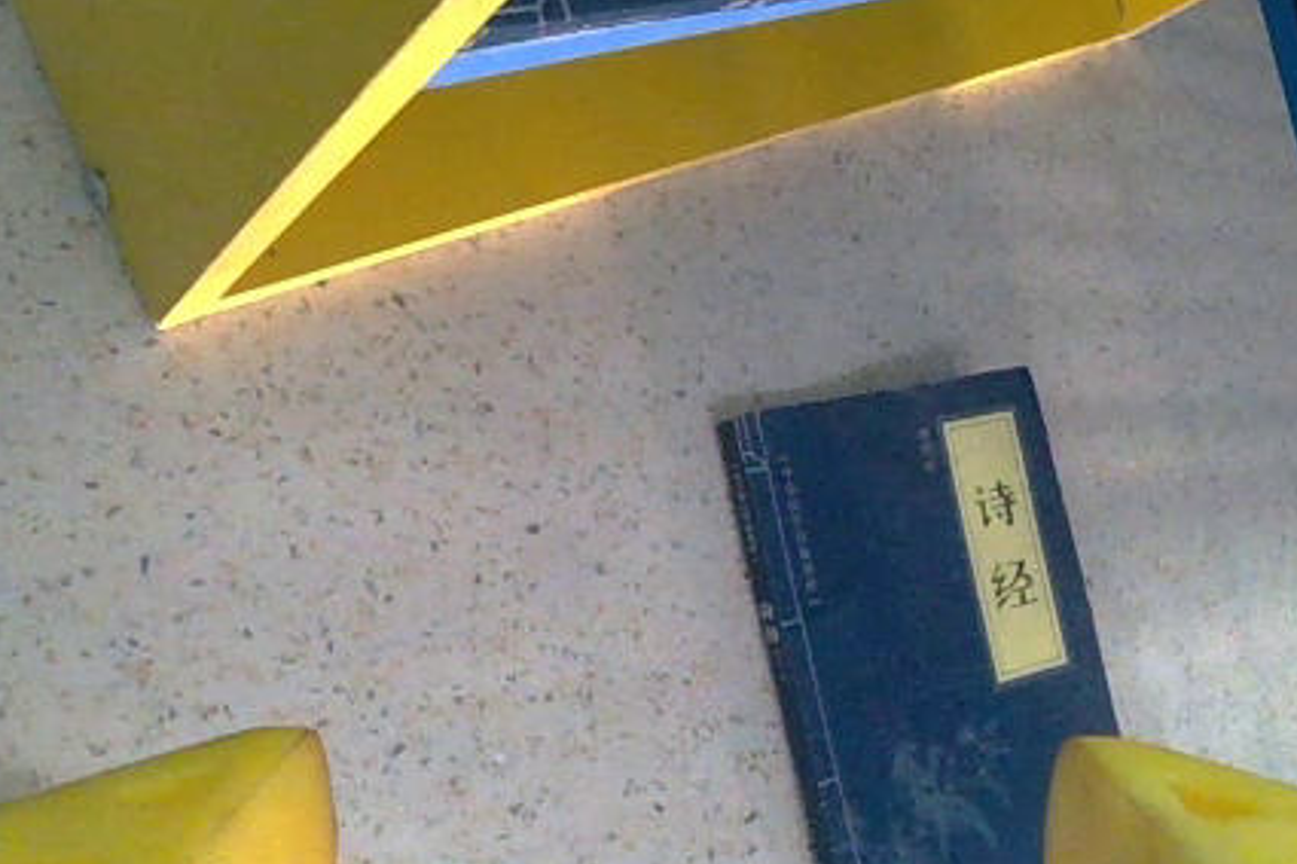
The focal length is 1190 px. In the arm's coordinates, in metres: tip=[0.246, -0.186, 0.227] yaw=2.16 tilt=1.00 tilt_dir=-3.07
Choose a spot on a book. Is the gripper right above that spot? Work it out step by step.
Book: pixel (910, 560)
Going straight down, the gripper lands at: (86, 785)
Gap right in the image ≈ 0.243 m
Gap up in the image ≈ 0.073 m
Image right, in the arm's axes = (cos(yaw), sin(yaw)) = (cos(2.16), sin(2.16)) = (-0.556, 0.831)
Image up, in the arm's axes = (-sin(yaw), cos(yaw)) = (-0.831, -0.556)
Move = gap right × image right + gap up × image up = 0.243 × (-0.556, 0.831) + 0.073 × (-0.831, -0.556) = (-0.196, 0.161) m
Target = tip + move = (0.246, -0.186) + (-0.196, 0.161) = (0.050, -0.025) m
Length of the move = √((-0.196)² + 0.161²) = 0.254 m
Lined up (within 0.02 m)? 0.254 ≥ 0.02, so no
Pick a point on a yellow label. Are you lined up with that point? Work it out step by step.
Yellow label: pixel (987, 453)
Going straight down, the gripper lands at: (86, 785)
Gap right in the image ≈ 0.274 m
Gap up in the image ≈ 0.114 m
Image right, in the arm's axes = (cos(yaw), sin(yaw)) = (cos(2.16), sin(2.16)) = (-0.556, 0.831)
Image up, in the arm's axes = (-sin(yaw), cos(yaw)) = (-0.831, -0.556)
Move = gap right × image right + gap up × image up = 0.274 × (-0.556, 0.831) + 0.114 × (-0.831, -0.556) = (-0.247, 0.164) m
Target = tip + move = (0.246, -0.186) + (-0.247, 0.164) = (-0.001, -0.022) m
Length of the move = √((-0.247)² + 0.164²) = 0.296 m
Lined up (within 0.02 m)? 0.296 ≥ 0.02, so no
